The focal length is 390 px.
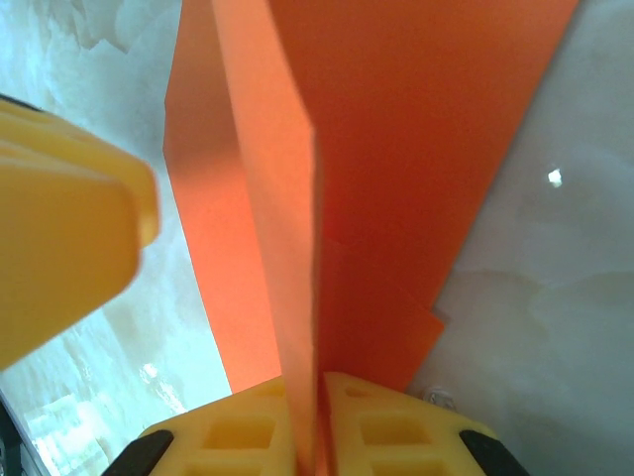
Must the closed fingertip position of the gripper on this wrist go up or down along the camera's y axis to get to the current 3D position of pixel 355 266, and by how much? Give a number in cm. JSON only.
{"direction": "up", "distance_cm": 3.0}

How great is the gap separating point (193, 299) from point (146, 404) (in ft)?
0.21

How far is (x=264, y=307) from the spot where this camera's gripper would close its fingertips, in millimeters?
26

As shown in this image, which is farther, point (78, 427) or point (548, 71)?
point (78, 427)

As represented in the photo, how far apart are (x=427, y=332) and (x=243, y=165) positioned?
5.9cm

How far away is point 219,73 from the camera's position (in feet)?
0.33

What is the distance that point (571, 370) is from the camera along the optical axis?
2.42 inches

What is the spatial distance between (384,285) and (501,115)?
3.7cm

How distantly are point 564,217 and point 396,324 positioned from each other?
0.04m

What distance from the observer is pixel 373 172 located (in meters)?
0.08

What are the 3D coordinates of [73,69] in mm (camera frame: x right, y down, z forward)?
(-94, -66, 148)

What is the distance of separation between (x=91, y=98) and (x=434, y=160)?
13.4cm

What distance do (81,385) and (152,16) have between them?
0.572 feet

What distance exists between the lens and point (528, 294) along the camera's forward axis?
64mm

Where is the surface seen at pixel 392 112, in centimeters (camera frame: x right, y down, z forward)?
(1.4, -2.4, 7.3)

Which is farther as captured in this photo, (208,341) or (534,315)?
(208,341)

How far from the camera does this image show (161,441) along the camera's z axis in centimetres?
6.0

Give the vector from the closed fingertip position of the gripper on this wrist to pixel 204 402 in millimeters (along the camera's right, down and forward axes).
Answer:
(-38, 17, 34)

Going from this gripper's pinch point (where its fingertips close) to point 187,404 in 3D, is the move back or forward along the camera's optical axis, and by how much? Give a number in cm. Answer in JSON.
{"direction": "forward", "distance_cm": 4.1}

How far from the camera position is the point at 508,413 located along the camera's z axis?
68mm

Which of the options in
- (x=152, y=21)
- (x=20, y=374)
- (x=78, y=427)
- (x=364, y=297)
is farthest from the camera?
(x=20, y=374)

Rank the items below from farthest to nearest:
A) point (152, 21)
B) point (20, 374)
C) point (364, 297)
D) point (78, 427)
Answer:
point (20, 374)
point (78, 427)
point (152, 21)
point (364, 297)

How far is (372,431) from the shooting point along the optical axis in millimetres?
70

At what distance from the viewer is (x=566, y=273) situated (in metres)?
0.06

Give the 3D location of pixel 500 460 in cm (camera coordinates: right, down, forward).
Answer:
(2.6, 3.1, 5.5)

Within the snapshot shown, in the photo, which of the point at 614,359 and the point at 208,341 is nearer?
the point at 614,359

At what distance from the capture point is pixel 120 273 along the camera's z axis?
6.2cm
